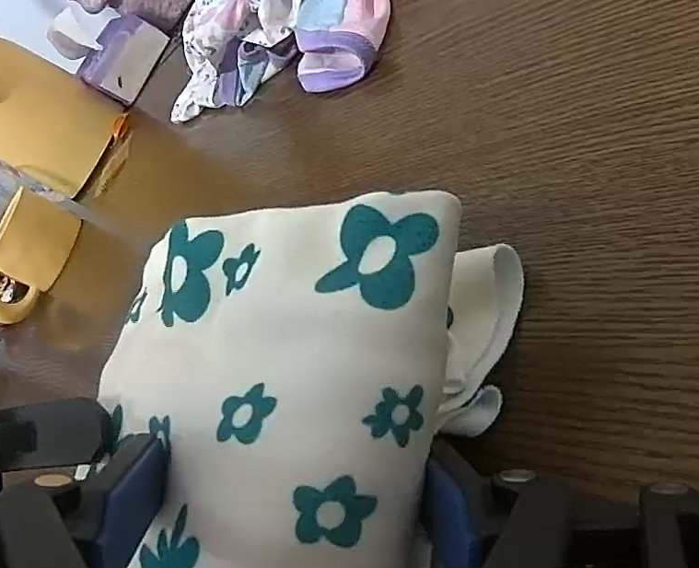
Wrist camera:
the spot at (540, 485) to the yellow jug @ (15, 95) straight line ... 78.6 cm
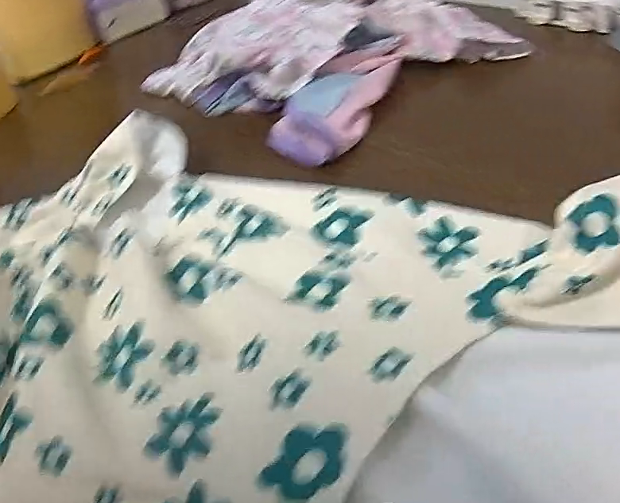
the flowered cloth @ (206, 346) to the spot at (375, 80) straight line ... 25.6 cm
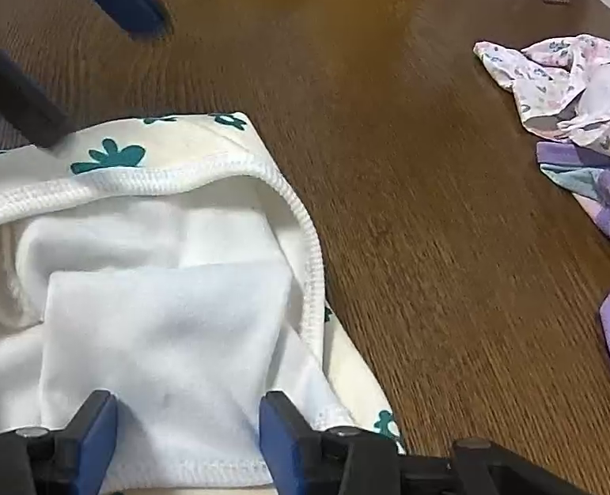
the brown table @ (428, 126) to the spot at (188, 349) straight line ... 22.1 cm
